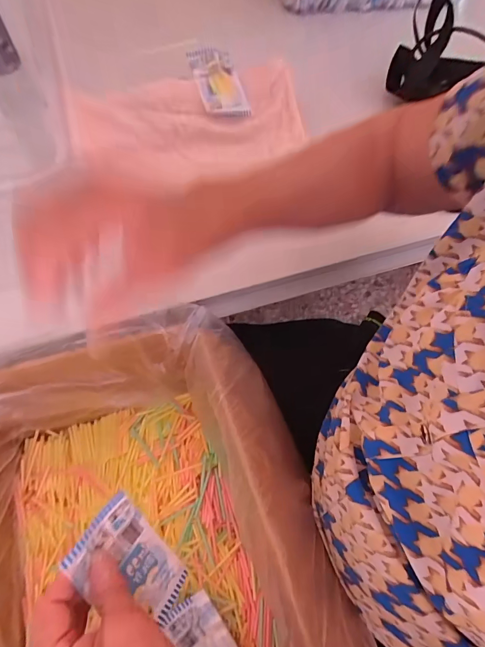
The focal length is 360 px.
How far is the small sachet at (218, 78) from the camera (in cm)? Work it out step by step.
Edge pixels: (205, 47), (230, 116)
Real span ≈ 10.3 cm
Span in pixels = √((230 - 205)² + (116 - 47)²) = 73 px
Distance = focal length × real span / span in pixels = 360 × 10.3 / 73 = 50.8 cm
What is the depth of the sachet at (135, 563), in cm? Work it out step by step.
Edge pixels: (86, 529), (170, 612)
Real span ≈ 9.2 cm
Span in pixels = √((170 - 86)² + (612 - 529)²) = 118 px
Distance = focal length × real span / span in pixels = 360 × 9.2 / 118 = 28.1 cm
